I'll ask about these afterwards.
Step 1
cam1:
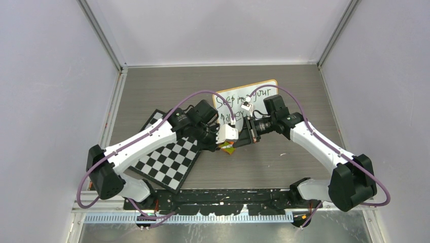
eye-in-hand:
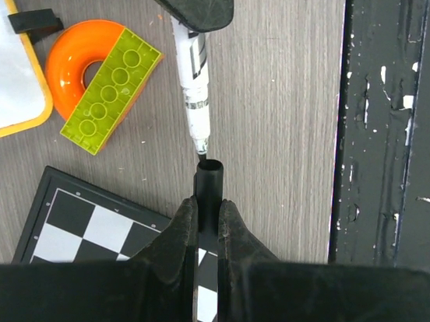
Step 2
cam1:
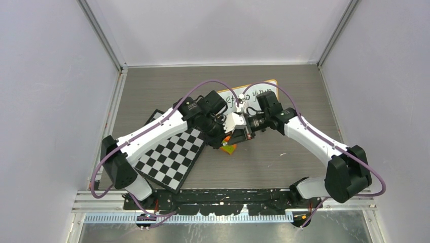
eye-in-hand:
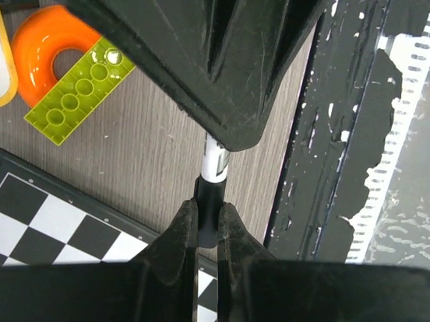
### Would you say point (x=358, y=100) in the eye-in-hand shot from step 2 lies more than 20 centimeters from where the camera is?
Yes

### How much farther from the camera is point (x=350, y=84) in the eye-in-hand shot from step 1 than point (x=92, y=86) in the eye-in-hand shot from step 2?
3.9 centimeters

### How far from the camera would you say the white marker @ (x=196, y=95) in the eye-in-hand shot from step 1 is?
11.3 centimeters

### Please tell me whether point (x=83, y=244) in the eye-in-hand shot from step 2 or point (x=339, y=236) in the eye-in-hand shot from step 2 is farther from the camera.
Point (x=339, y=236) in the eye-in-hand shot from step 2

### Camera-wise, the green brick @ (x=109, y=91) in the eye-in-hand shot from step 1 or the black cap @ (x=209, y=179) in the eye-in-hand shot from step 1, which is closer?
The black cap

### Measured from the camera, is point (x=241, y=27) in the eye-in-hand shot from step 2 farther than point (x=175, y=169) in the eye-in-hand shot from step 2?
No

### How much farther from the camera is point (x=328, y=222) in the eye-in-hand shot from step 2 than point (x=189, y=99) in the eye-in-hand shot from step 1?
26.0 centimeters

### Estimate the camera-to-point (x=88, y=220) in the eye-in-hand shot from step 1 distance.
29.5 centimeters

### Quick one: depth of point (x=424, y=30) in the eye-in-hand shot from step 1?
27.7 centimeters

